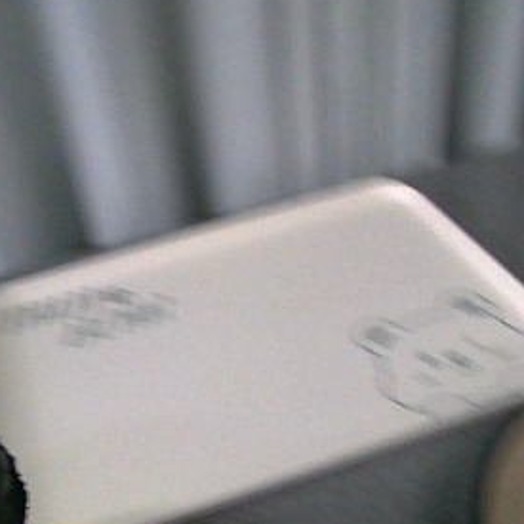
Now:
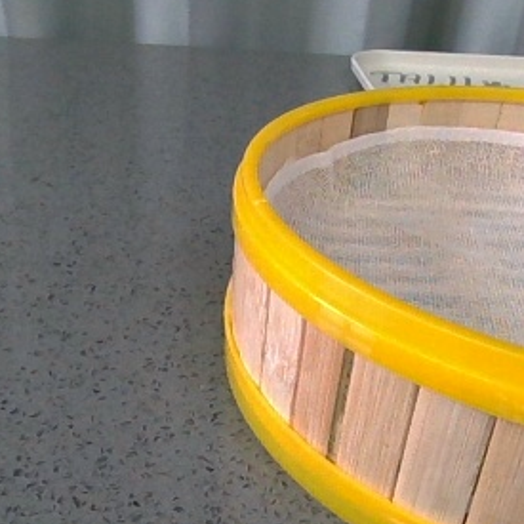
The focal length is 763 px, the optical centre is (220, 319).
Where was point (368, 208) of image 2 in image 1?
out of view
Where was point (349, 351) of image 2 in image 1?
out of view
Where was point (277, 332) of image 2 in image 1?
out of view
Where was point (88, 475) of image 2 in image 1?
out of view
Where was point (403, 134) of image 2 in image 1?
out of view
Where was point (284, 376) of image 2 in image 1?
out of view
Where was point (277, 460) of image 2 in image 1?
out of view
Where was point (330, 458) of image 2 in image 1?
out of view
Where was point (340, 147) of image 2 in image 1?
out of view
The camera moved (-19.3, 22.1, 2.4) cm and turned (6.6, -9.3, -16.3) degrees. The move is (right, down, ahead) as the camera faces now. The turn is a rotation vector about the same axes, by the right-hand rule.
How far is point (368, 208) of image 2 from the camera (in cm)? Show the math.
In image 1: out of view, so can't triangulate
Depth ~ 31.0 cm
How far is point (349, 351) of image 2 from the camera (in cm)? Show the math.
In image 1: out of view, so can't triangulate
Depth ~ 18.2 cm
